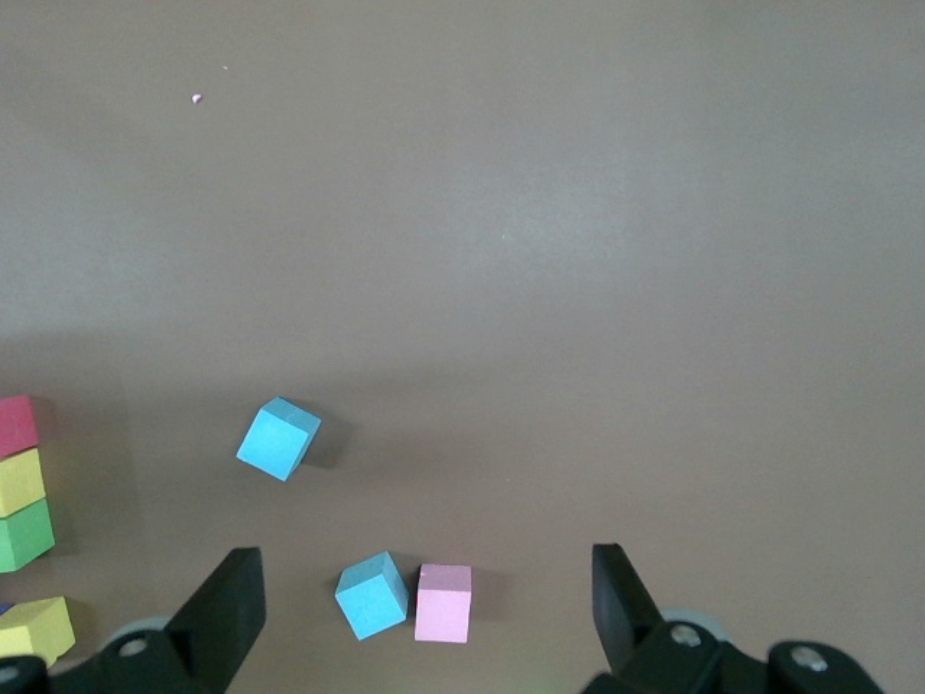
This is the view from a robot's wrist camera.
Q: Would someone who claims the yellow block at [20, 470] lies right of the image centre be mistaken?
A: Yes
Q: If the light-blue cube at [281, 434] were packed so it is in the same image column as the yellow block at [20, 470], would that mean pushing it right?
A: No
